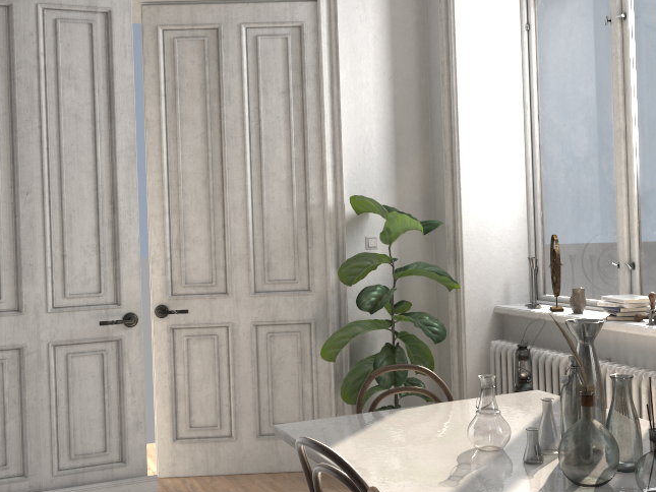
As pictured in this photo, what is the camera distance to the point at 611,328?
14.2ft

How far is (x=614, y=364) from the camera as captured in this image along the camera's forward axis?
166 inches

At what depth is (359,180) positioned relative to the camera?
5455 mm

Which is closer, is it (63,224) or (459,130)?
(63,224)

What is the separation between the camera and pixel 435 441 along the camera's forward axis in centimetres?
283

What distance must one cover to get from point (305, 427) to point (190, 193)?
8.55 ft

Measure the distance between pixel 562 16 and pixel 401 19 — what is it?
101 centimetres

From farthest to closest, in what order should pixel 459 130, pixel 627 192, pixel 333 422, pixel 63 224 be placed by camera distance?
pixel 459 130, pixel 63 224, pixel 627 192, pixel 333 422

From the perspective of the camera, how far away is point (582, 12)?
492 cm

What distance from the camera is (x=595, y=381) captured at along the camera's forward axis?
2580 millimetres

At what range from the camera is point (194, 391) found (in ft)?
18.0

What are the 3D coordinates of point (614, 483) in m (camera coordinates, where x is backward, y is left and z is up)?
(-2.30, -0.74, -0.61)

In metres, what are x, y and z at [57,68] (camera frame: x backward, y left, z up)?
(-4.88, 1.42, 0.94)

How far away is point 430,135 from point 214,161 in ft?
4.41

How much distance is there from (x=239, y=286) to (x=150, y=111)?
3.81 ft

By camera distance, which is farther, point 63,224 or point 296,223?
point 296,223

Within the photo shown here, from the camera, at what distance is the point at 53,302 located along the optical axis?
490 cm

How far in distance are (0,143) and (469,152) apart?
8.44 feet

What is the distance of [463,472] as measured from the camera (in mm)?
2478

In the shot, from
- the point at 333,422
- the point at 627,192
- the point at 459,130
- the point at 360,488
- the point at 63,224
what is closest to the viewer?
the point at 360,488

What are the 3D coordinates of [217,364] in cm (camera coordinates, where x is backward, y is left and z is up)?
(-546, 65, -70)

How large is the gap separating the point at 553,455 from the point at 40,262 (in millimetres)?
3164

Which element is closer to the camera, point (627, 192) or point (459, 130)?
point (627, 192)
